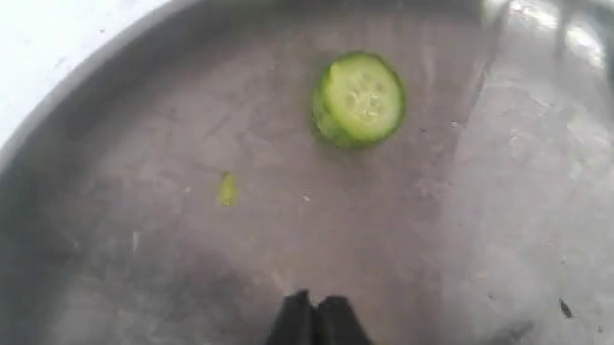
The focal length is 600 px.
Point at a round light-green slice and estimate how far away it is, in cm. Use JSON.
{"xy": [359, 99], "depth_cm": 17.1}
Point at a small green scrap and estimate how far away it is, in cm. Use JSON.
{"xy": [227, 189], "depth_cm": 16.9}
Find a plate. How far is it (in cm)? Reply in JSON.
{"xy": [78, 158], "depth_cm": 15.6}
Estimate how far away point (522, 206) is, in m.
0.193
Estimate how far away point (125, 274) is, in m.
0.160
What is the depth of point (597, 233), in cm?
19.8
